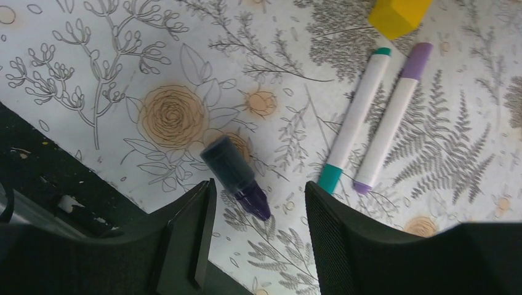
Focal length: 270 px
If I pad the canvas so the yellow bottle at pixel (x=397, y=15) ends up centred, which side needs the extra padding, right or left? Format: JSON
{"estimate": "right"}
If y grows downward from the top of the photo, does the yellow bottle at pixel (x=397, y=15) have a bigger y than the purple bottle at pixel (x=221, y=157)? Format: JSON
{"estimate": "no"}
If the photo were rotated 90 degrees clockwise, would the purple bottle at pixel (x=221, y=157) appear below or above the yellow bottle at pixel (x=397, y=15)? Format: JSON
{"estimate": "above"}
